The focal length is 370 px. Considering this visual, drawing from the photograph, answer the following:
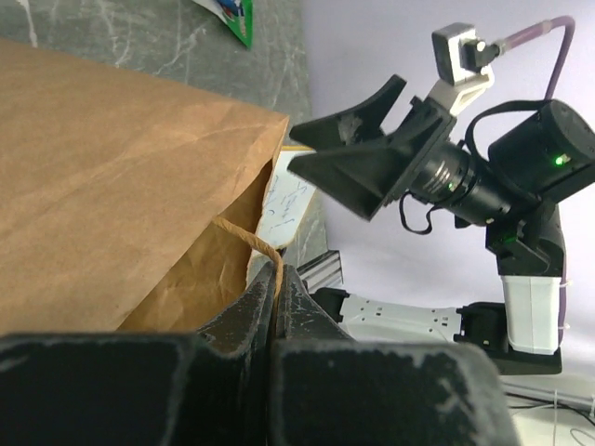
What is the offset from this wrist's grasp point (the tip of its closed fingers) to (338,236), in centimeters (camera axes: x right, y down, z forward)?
(11.1, 1.1, 82.7)

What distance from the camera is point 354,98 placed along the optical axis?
87.2 cm

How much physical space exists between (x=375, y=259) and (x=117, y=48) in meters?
0.715

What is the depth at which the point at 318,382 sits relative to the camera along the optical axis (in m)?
0.031

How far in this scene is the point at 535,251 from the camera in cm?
33.4

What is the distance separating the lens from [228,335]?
7.6 centimetres

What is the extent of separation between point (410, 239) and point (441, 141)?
631 mm

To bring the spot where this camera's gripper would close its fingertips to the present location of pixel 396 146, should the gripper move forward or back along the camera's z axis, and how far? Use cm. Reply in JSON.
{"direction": "forward", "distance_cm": 12.8}

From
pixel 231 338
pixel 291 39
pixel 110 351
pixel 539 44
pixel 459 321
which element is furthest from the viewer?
pixel 291 39

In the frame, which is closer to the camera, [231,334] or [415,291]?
[231,334]

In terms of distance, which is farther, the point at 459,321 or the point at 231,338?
the point at 459,321

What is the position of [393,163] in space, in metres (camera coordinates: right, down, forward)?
(0.076, -0.048, 0.286)

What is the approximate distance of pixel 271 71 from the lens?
739 mm

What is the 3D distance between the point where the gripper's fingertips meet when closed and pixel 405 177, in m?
0.172

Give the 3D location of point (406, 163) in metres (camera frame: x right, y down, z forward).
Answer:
(0.085, -0.048, 0.282)

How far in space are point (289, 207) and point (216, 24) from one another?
331mm

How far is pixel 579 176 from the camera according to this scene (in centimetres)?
29.2

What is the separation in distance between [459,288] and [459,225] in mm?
520

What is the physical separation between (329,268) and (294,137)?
610 millimetres

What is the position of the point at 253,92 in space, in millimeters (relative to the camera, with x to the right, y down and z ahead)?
(-82, -252, 687)

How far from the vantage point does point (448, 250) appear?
83.5cm

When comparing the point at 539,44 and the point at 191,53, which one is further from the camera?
the point at 539,44

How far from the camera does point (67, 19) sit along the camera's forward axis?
40.3 centimetres

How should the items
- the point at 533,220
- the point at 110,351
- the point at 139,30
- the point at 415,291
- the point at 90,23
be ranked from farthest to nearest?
the point at 415,291 → the point at 139,30 → the point at 90,23 → the point at 533,220 → the point at 110,351

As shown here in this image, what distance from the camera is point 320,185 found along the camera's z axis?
299 millimetres

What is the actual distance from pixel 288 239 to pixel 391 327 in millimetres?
256

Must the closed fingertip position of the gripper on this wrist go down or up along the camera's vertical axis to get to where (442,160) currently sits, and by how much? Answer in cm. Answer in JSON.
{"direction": "up", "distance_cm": 7.5}
